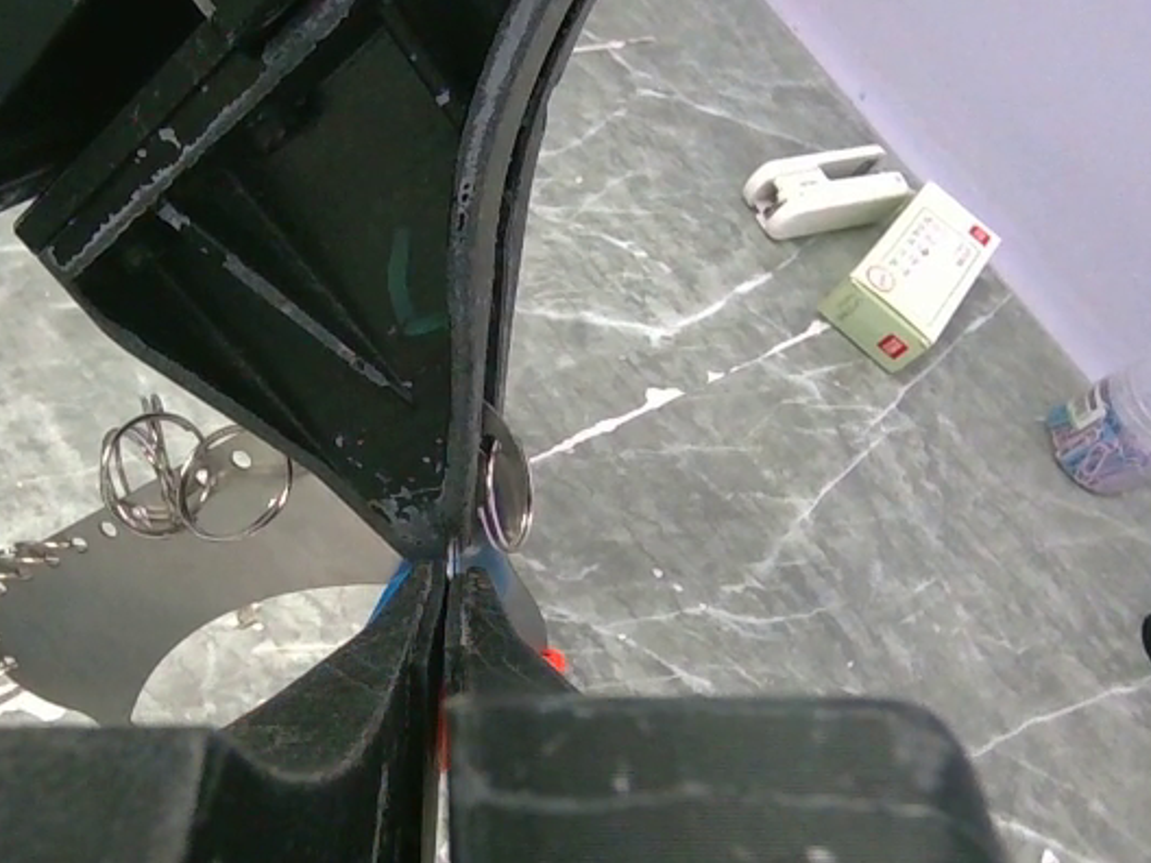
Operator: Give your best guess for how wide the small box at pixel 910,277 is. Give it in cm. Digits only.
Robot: 5.5
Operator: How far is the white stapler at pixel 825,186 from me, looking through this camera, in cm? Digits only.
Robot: 48.1
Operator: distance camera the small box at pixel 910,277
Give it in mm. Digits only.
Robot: 457
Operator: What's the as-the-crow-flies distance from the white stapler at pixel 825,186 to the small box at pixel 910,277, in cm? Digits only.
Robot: 7.2
